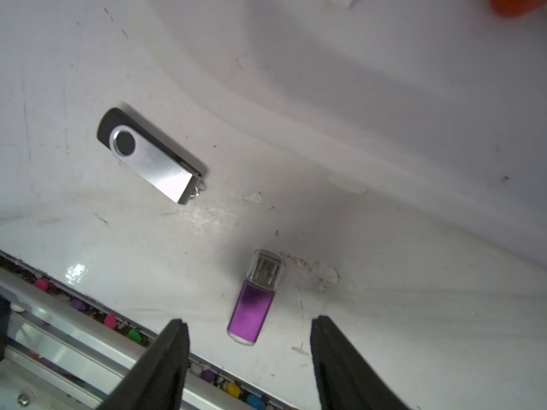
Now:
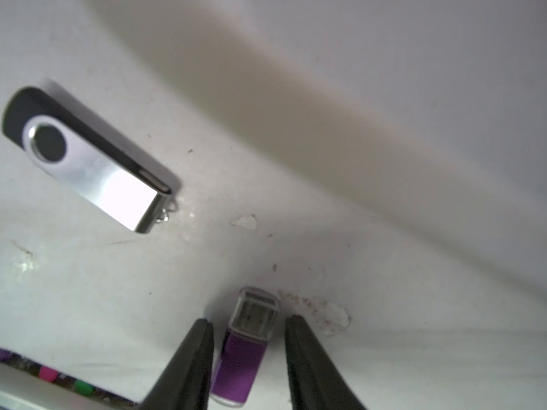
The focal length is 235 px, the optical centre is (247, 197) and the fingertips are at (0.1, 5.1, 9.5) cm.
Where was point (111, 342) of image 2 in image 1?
[157, 291]
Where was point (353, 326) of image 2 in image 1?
[341, 283]
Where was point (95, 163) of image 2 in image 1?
[153, 155]
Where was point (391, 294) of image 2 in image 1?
[371, 257]
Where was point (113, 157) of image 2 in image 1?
[164, 152]
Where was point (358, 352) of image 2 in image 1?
[348, 306]
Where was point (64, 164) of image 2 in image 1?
[133, 157]
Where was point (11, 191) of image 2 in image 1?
[97, 178]
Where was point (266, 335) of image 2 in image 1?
[273, 287]
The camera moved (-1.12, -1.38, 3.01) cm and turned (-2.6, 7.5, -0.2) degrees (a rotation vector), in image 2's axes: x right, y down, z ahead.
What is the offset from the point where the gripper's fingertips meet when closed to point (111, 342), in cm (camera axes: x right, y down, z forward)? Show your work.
In image 1: (157, 291)
Lens distortion: small
Corrected for the turn = (157, 291) rotated by (2.6, -7.5, 0.2) degrees = (121, 284)
Shift in y = 284 − 342 = -58 px
Pixels from centre = 284 − 197 = 87 px
Depth = (focal length × move down − pixels from centre × move ahead) ÷ shift = (235 × (-1.38) − 87 × 3.01) ÷ (-58) = (-324.3 − 261.87) ÷ (-58) = -586.17 ÷ (-58) = 10.1 cm
Right of the camera ≈ -5.9 cm
Down from the camera ≈ 5.8 cm
From the fingertips = (right, down, depth) − fingertips = (-5.9, 5.8, 10.1) − (0.1, 5.1, 9.5) = (-6.0, 0.7, 0.6) cm
Between the fingers? no
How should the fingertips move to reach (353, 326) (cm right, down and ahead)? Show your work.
In image 1: (341, 283)
Lens distortion: small
Corrected for the turn = (341, 283) rotated by (2.6, -7.5, 0.2) degrees = (306, 268)
Shift in y = 268 − 326 = -58 px
Pixels from centre = 268 − 197 = 71 px
Depth = (focal length × move down − pixels from centre × move ahead) ÷ shift = (235 × (-1.38) − 71 × 3.01) ÷ (-58) = (-324.3 − 213.71) ÷ (-58) = -538.01 ÷ (-58) = 9.3 cm
Right of the camera ≈ 4.2 cm
Down from the camera ≈ 4.8 cm
From the fingertips = (right, down, depth) − fingertips = (4.2, 4.8, 9.3) − (0.1, 5.1, 9.5) = (4.1, -0.3, -0.2) cm
Between the fingers? maybe
